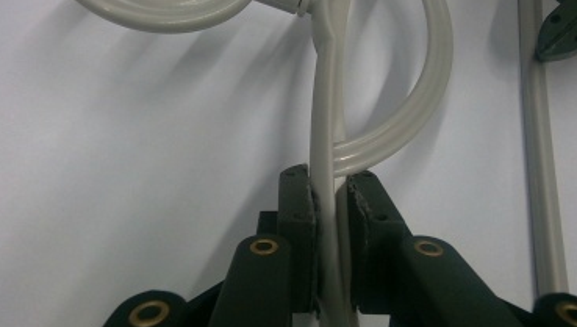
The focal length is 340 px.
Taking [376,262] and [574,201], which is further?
[574,201]

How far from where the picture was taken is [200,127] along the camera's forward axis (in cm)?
13.0

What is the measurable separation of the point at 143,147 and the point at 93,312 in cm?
5.6

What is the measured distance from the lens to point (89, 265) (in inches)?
4.26

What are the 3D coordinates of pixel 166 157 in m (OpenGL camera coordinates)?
(-0.044, 0.002, -0.125)

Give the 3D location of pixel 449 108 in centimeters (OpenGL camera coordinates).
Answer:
(6.8, 2.3, -14.2)

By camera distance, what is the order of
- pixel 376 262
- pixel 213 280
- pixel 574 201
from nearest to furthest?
1. pixel 376 262
2. pixel 213 280
3. pixel 574 201

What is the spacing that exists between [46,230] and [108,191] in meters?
0.022

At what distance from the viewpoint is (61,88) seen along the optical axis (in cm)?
13.3

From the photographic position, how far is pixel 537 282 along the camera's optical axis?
11.5 cm

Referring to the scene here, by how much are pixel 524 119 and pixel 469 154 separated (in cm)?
3.3

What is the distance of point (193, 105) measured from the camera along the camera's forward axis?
0.440ft

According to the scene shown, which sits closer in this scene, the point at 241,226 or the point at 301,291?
the point at 301,291

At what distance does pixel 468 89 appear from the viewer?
14.7 centimetres

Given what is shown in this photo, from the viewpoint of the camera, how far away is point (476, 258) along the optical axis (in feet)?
0.384

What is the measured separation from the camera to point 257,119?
0.438 ft

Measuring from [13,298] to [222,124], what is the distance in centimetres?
8.6

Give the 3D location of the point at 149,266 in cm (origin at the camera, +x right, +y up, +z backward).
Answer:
(-4.5, -3.3, -10.9)

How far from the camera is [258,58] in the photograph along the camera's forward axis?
0.145 metres

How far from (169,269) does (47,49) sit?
0.105 meters

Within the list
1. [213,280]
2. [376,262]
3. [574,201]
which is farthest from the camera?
[574,201]

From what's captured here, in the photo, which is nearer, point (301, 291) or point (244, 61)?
point (301, 291)

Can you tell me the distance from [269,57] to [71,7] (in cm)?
8.9
